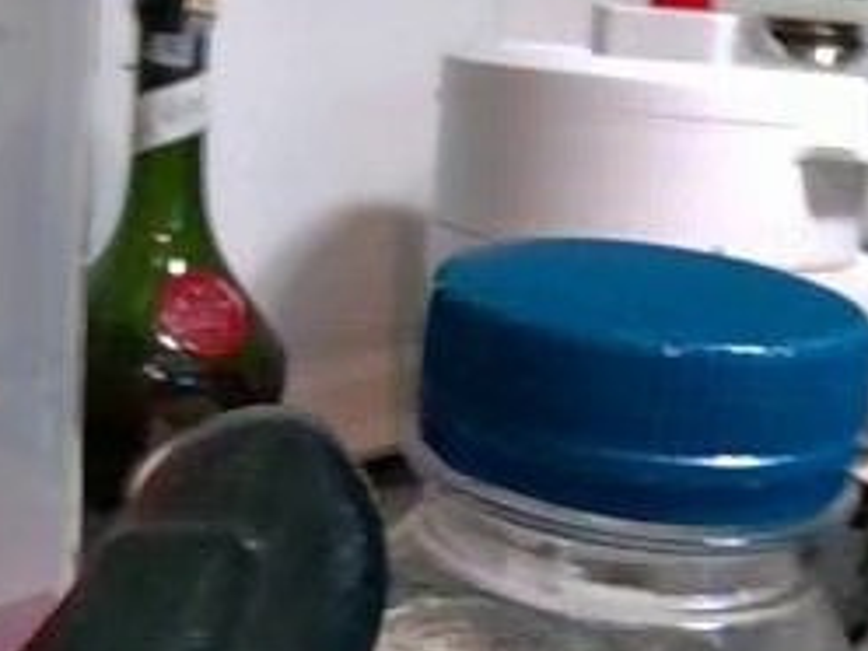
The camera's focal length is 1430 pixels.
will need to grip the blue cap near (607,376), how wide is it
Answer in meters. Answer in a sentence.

The blue cap near (607,376) is approximately 0.03 meters in width.

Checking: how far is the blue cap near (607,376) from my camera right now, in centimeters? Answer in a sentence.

The estimated depth of the blue cap near (607,376) from the camera is 9 centimeters.

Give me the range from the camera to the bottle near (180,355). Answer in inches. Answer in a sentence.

From the lens, the bottle near (180,355) is about 21 inches away.

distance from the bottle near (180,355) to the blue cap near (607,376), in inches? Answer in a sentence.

A string stretched from the bottle near (180,355) to the blue cap near (607,376) would measure 18 inches.

